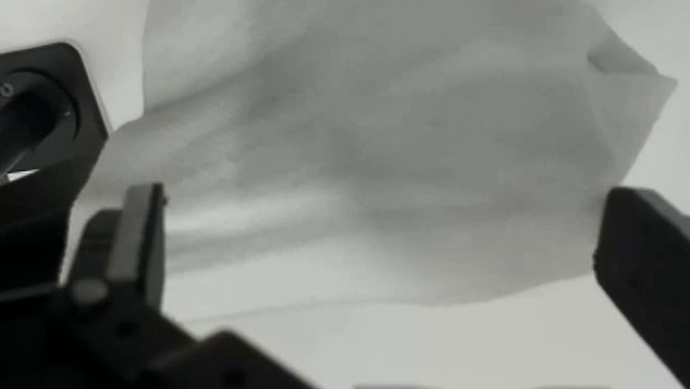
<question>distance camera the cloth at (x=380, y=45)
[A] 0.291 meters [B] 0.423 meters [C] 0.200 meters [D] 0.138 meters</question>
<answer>C</answer>
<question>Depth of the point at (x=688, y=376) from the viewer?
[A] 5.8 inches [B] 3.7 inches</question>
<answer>A</answer>
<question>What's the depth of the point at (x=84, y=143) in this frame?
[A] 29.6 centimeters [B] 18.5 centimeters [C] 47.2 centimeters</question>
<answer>C</answer>
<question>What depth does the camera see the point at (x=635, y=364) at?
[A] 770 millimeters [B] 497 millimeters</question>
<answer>B</answer>
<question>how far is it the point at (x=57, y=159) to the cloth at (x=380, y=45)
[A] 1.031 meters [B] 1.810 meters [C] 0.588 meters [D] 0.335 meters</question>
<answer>D</answer>
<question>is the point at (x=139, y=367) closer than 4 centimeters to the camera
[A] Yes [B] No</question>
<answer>B</answer>
